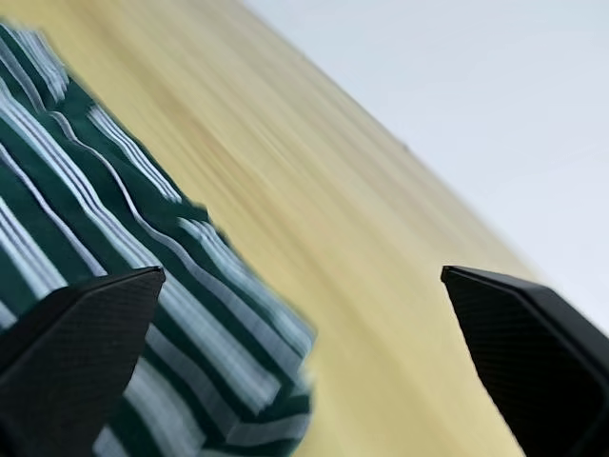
Taking depth into account, point column 506, row 70 and point column 74, row 89 are 574 millimeters apart.
For point column 506, row 70 versus point column 74, row 89, the deeper object is point column 506, row 70.
Going straight from point column 593, row 41 to point column 163, row 264 covers 609 millimeters.
From the camera, point column 324, row 324 is more distant than point column 498, row 345 by 122 millimeters.
Looking at point column 163, row 264 and point column 593, row 41, the camera sits closer to point column 163, row 264.
The vector from point column 498, row 345 to point column 324, row 324 has a length of 129 millimeters.
The distance from the camera to point column 524, row 185 is 483 millimeters.
